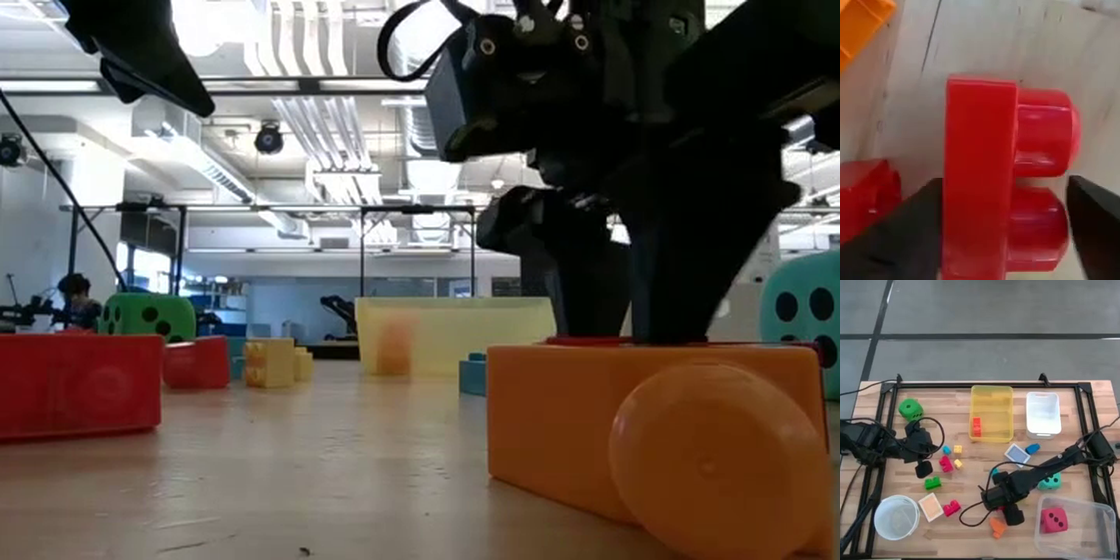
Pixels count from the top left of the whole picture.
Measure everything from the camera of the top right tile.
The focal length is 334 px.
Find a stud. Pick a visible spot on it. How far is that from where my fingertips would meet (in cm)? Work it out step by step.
Where the fingertips would meet: at (1014, 196), depth ~ 10.9 cm
Stud: at (1055, 228), depth ~ 9.7 cm
Ahead = object depth - fingertip depth = 9.7 - 10.9 = -1.2 cm
Right of the fingertips ~ 1.1 cm
Down from the fingertips ~ 0.7 cm
Total distance = sqrt(ahead**2 + right**2 + down**2) = sqrt((-1.2)**2 + 1.1**2 + 0.7**2) = 1.8 cm
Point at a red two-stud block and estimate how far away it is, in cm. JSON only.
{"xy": [978, 202], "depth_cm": 8.8}
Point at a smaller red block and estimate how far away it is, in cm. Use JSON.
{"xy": [845, 208], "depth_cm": 9.3}
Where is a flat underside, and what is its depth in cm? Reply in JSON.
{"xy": [945, 233], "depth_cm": 9.0}
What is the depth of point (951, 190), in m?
0.087
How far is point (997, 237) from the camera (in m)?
0.091
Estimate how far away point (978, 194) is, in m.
0.088
